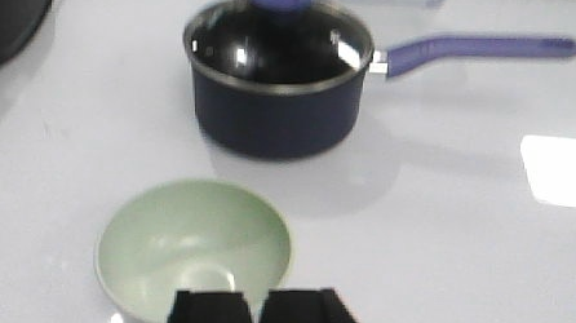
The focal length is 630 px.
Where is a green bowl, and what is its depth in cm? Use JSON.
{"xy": [198, 233], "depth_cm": 52.1}
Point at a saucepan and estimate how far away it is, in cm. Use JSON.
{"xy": [280, 57], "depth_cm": 54.7}
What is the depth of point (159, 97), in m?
0.655
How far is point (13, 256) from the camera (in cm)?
49.7
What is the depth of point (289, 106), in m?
0.533
